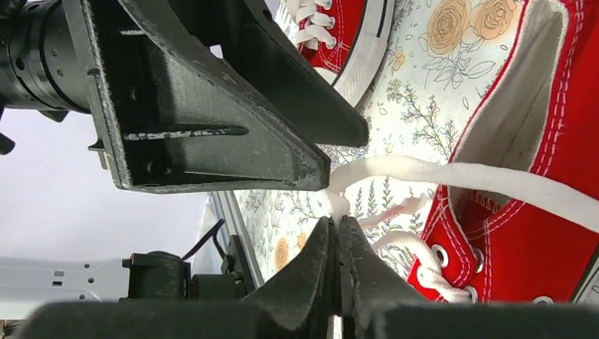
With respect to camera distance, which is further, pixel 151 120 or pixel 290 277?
pixel 151 120

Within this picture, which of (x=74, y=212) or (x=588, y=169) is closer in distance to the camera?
(x=588, y=169)

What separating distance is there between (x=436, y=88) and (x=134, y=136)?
0.611 feet

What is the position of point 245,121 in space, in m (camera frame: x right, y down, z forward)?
(-0.019, -0.017, 0.158)

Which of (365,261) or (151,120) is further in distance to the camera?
(151,120)

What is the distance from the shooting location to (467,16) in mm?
254

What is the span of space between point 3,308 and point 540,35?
0.497 meters

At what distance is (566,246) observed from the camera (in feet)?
0.452

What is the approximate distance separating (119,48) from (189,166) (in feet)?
0.169

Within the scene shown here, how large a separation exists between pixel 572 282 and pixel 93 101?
0.630 feet

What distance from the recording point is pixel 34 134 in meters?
0.698

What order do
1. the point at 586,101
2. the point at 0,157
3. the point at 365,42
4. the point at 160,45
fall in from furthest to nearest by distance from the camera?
the point at 0,157
the point at 365,42
the point at 160,45
the point at 586,101

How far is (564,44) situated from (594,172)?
0.042 m

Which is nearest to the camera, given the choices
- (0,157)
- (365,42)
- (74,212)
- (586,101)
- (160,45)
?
(586,101)

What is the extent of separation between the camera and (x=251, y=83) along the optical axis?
21.2cm

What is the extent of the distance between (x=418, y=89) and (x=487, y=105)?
0.143 meters

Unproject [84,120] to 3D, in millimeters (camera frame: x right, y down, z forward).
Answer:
(-336, -77, 710)

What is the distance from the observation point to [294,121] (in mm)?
210

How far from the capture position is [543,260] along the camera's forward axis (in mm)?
141

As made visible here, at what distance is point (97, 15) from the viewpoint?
0.159 meters

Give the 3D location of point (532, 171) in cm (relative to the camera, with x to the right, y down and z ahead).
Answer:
(7.6, 0.1, 13.4)

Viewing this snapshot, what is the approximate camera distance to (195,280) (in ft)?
1.788

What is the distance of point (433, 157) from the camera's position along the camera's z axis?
10.51 inches
